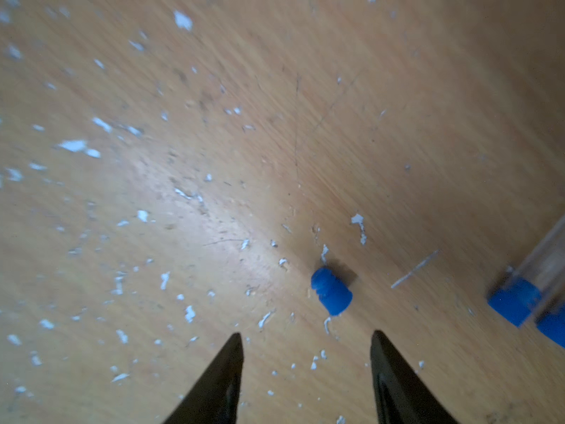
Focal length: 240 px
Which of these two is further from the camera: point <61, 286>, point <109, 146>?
That would be point <61, 286>.
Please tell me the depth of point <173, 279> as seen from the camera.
The depth is 14.4cm.
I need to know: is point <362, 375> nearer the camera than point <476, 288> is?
no
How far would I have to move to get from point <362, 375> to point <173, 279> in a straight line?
approx 12.6cm
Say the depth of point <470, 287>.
Maybe 12.0cm.
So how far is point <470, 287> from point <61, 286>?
Somewhere around 23.7cm.
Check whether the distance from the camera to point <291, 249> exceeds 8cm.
yes
